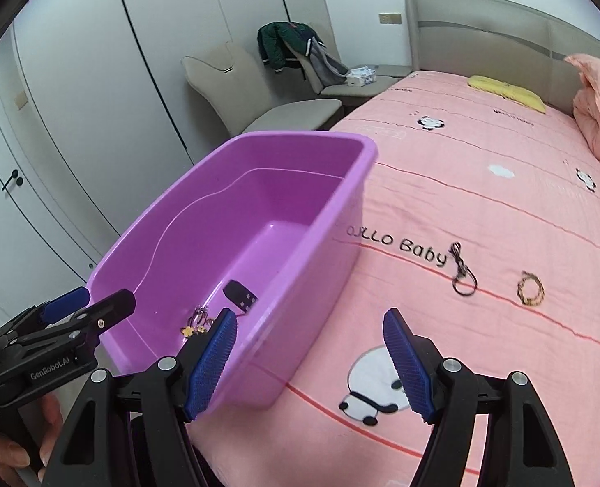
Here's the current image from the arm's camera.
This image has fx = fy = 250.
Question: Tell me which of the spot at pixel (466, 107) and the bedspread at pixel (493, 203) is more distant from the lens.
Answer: The spot at pixel (466, 107) is deeper.

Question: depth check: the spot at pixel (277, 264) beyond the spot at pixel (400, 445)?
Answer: yes

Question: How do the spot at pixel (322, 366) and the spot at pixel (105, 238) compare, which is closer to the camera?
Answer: That would be the spot at pixel (322, 366).

